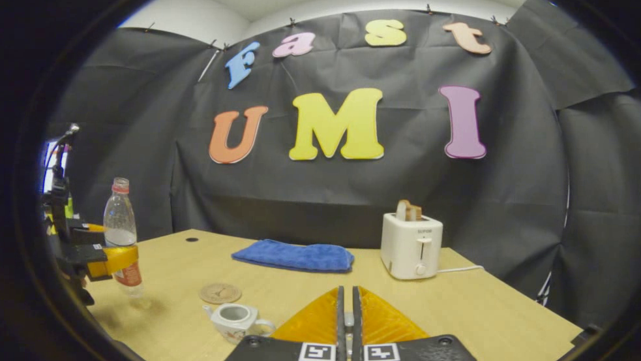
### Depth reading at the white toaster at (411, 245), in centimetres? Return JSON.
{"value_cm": 45.2}

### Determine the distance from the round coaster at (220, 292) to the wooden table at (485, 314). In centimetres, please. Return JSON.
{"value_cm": 54.4}

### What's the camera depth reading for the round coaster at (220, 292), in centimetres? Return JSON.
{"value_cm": 36.9}

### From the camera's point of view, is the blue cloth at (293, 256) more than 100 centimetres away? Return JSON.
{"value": false}

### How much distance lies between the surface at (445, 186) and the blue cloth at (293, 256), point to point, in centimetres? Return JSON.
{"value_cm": 57.8}

